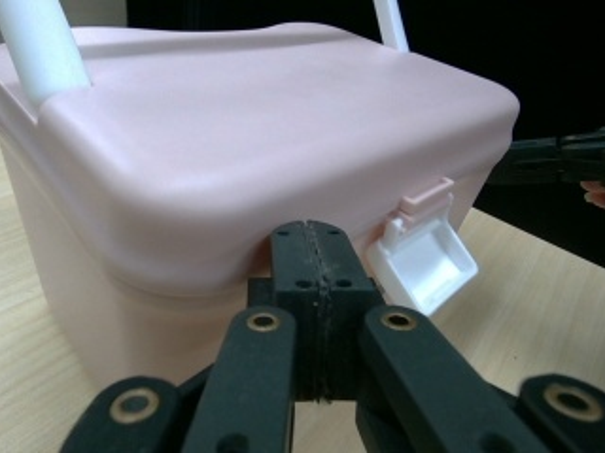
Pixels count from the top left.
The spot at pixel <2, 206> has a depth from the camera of 29.9 cm.
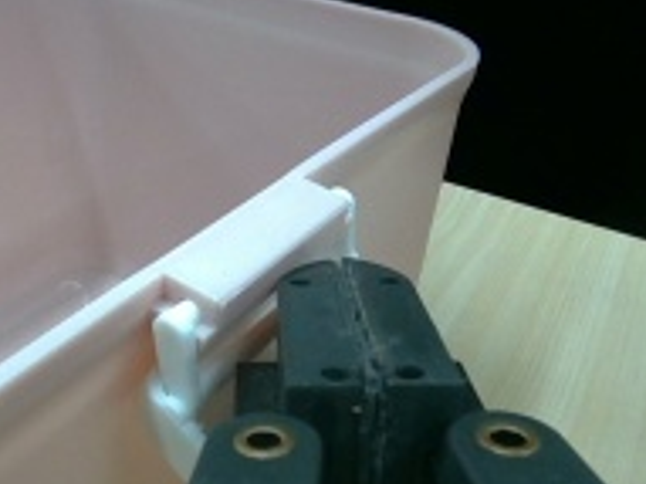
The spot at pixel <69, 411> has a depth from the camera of 7.8 cm.
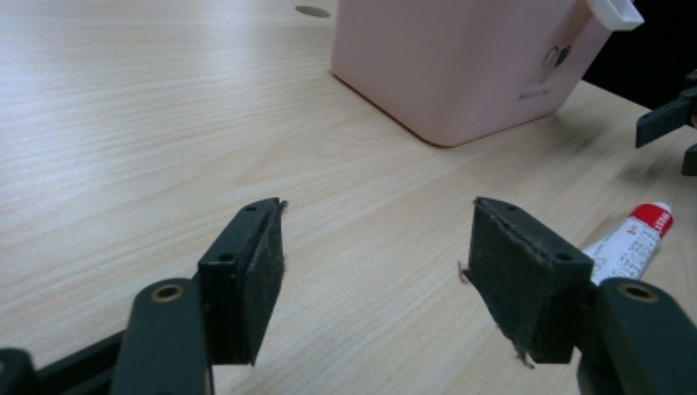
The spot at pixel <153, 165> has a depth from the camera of 18.4 cm.
